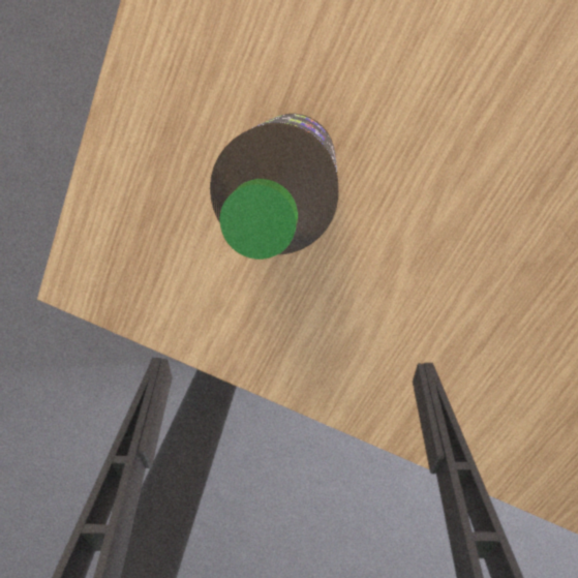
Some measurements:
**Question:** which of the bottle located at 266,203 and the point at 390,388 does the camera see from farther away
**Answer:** The point at 390,388.

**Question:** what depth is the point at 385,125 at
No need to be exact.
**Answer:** ~36 cm.

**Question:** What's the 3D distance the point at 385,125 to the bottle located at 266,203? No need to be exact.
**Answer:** ~21 cm.

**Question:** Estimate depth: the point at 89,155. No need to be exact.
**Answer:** ~39 cm.

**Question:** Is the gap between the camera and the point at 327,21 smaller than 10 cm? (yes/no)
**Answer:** No.

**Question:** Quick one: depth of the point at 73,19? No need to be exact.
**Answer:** ~93 cm.

